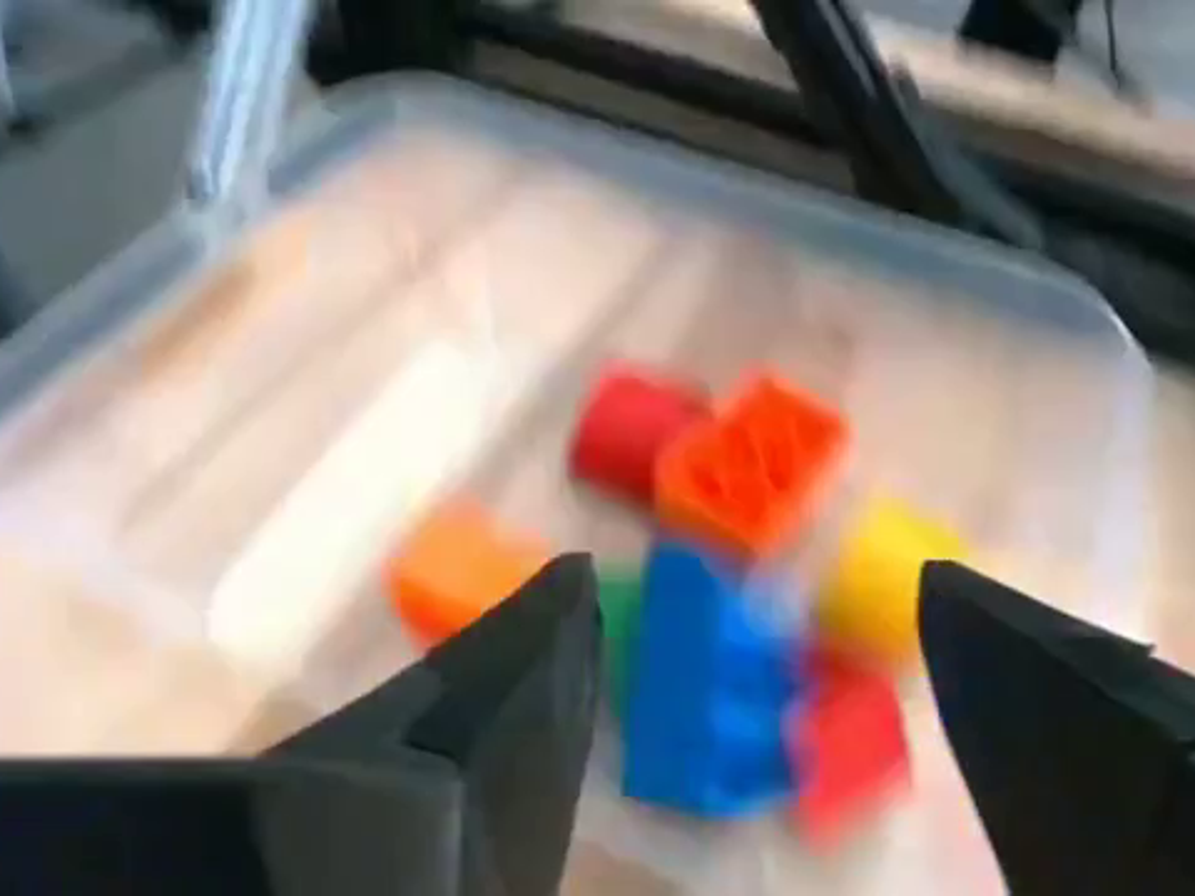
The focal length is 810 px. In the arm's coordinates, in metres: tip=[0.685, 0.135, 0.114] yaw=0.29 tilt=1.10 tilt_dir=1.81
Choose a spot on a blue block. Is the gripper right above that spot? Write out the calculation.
Blue block: at (715, 670)
Going straight down, the gripper lands at: (719, 766)
Offset right in the image ≈ -0.001 m
Offset up in the image ≈ 0.017 m
Image right, in the arm's axes = (cos(yaw), sin(yaw)) = (cos(0.29), sin(0.29)) = (0.958, 0.286)
Image up, in the arm's axes = (-sin(yaw), cos(yaw)) = (-0.286, 0.958)
Move = offset right * image right + offset up * image up = -0.001 * (0.958, 0.286) + 0.017 * (-0.286, 0.958) = (-0.006, 0.016) m
Goal = tip + move = (0.685, 0.135) + (-0.006, 0.016) = (0.679, 0.151) m
Distance to move = sqrt((-0.006)^2 + 0.016^2) = 0.017 m
Lined up (within 0.02 m)? 0.017 < 0.02, so yes
